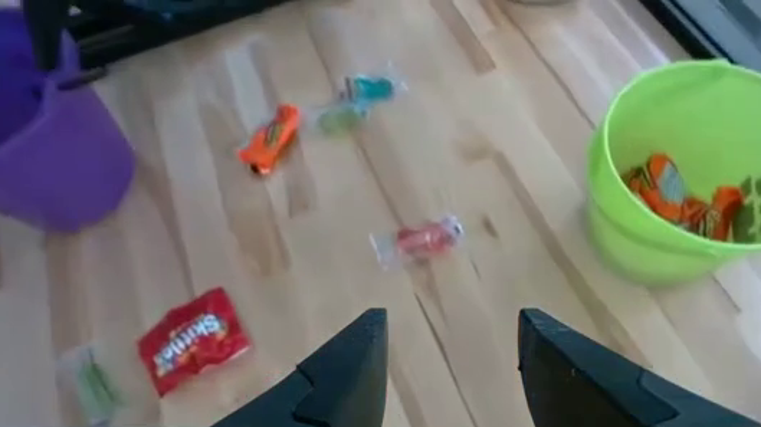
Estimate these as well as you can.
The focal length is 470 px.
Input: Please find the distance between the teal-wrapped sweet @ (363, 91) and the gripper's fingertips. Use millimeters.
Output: 420 mm
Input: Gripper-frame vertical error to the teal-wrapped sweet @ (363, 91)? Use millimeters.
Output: 46 mm up
